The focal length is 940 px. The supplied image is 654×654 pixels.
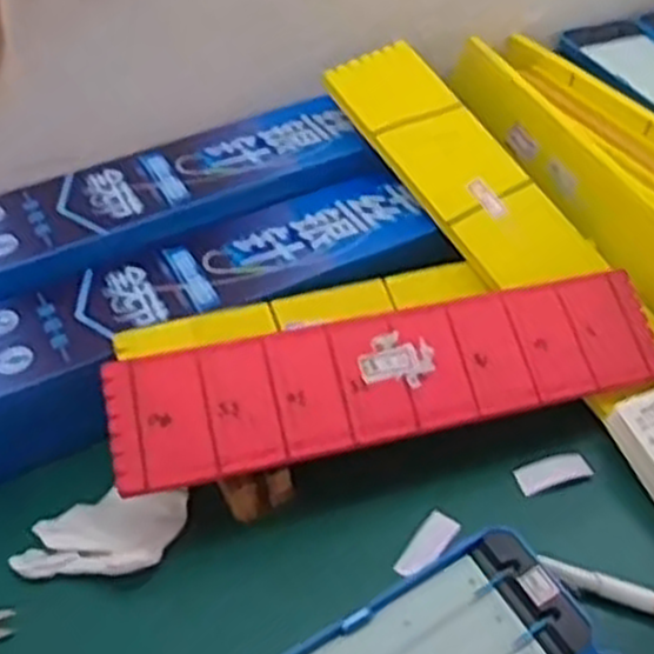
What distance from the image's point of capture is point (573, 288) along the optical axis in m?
0.636

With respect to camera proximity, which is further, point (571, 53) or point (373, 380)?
point (571, 53)

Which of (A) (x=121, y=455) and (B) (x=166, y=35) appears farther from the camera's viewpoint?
(B) (x=166, y=35)

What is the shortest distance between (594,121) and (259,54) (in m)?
0.272

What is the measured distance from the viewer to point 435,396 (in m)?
0.591

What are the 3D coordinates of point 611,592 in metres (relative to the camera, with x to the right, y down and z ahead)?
(0.158, 0.146, 0.529)

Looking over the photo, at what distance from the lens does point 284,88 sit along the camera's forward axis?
748 millimetres

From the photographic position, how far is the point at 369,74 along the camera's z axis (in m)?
0.727

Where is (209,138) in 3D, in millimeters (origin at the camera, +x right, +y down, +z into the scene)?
(-90, -148, 733)

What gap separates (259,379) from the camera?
1.918ft

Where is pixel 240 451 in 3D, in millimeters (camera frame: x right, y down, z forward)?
(-49, 70, 562)

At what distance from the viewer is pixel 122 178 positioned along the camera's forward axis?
2.305ft

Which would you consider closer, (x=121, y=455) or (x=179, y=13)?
(x=121, y=455)

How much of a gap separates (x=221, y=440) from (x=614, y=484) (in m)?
0.246

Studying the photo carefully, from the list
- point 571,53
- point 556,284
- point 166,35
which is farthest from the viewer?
point 571,53

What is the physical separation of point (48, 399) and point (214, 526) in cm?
12.6

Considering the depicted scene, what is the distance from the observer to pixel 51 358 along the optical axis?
23.78 inches

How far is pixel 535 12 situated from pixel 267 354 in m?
0.447

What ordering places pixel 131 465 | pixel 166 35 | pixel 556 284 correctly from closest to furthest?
pixel 131 465 → pixel 556 284 → pixel 166 35

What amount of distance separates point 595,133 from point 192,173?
31.3cm

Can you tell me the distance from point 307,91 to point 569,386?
0.322 m

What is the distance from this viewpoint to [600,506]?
58.6cm

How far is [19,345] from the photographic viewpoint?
0.614m
